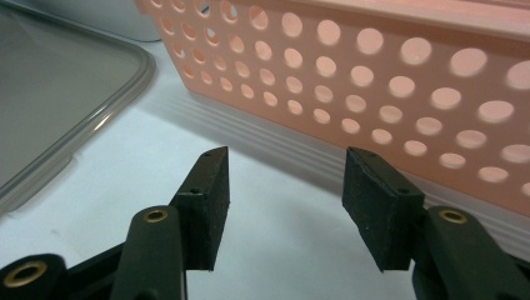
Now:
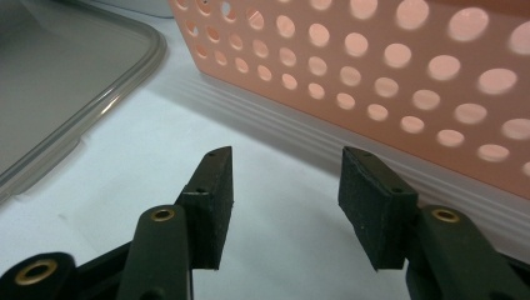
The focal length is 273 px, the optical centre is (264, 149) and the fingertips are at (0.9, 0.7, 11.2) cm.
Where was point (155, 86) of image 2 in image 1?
[145, 104]
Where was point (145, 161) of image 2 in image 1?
[135, 176]
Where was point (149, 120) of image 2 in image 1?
[139, 137]
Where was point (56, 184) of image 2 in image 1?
[49, 200]
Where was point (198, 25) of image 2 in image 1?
[184, 48]
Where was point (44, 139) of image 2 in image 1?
[37, 157]
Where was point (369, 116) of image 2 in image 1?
[373, 140]
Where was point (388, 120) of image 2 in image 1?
[391, 144]
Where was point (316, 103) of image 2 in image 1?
[306, 121]
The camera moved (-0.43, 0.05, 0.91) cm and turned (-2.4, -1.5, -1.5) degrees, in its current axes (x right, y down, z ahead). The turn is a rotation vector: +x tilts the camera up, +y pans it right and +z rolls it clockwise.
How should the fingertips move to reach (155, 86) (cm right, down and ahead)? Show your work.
Same point in image 1: (145, 104)
Lens distortion: small
Corrected for the turn = (145, 104) rotated by (2.4, 1.5, 1.5) degrees = (154, 90)
Disparity in y = 90 - 86 = 4 px, too small to triangulate
Depth by eye ~ 17.8 cm
Right of the camera = (x - centre x) * depth / focal length = (155 - 264) * 17.8 / 273 = -7.1 cm
Down from the camera = (y - centre y) * depth / focal length = (86 - 149) * 17.8 / 273 = -4.1 cm
Offset = (right, down, depth) - fingertips = (-7.1, -4.1, 17.8) - (0.9, 0.7, 11.2) = (-8.0, -4.8, 6.6) cm
Would closing now pinch that exact spot? no
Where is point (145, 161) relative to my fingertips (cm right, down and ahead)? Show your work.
Same point in image 1: (135, 176)
Lens distortion: small
Corrected for the turn = (135, 176) rotated by (2.4, 1.5, 1.5) degrees = (144, 161)
Disparity in x = 144 - 145 = -1 px, too small to triangulate
Depth by eye ~ 14.6 cm
Right of the camera = (x - centre x) * depth / focal length = (145 - 264) * 14.6 / 273 = -6.4 cm
Down from the camera = (y - centre y) * depth / focal length = (161 - 149) * 14.6 / 273 = 0.6 cm
Offset = (right, down, depth) - fingertips = (-6.4, 0.6, 14.6) - (0.9, 0.7, 11.2) = (-7.3, -0.1, 3.4) cm
Would closing now pinch that exact spot? no
